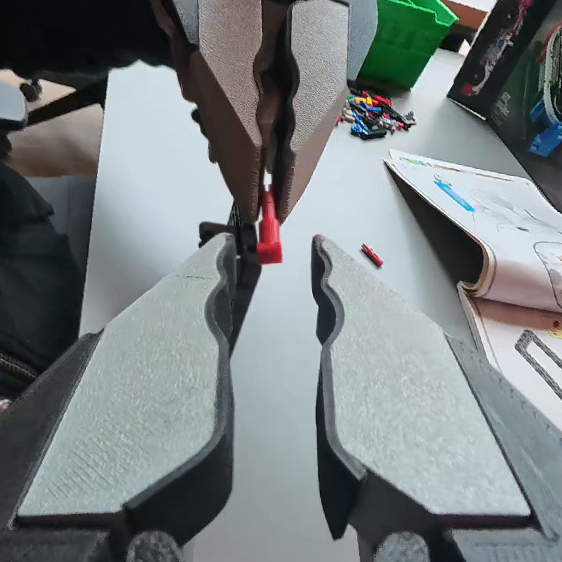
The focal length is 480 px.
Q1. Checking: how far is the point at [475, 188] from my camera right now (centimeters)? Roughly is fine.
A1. Approximately 52 cm

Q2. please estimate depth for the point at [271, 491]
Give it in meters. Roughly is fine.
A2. Approximately 0.23 m

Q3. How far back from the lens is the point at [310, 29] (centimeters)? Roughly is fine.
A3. Approximately 19 cm

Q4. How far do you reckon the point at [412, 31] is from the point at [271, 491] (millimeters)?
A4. Approximately 607 mm

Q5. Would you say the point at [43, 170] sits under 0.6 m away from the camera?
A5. Nope

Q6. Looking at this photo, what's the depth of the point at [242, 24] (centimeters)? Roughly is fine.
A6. Approximately 18 cm

